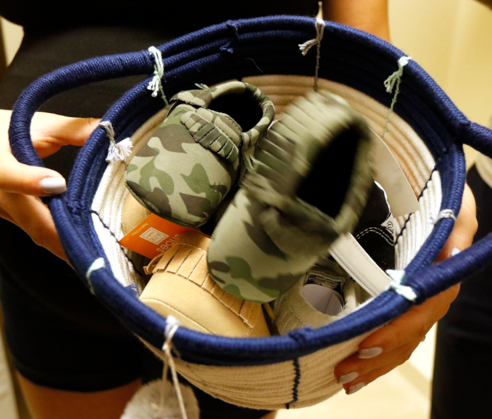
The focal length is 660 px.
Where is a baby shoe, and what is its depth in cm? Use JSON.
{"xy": [293, 199], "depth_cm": 31.9}
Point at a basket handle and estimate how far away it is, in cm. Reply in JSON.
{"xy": [64, 84], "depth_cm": 38.9}
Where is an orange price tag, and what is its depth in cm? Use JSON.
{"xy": [153, 235], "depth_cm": 39.8}
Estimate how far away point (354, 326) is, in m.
0.31
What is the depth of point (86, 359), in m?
0.50
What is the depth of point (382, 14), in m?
0.48
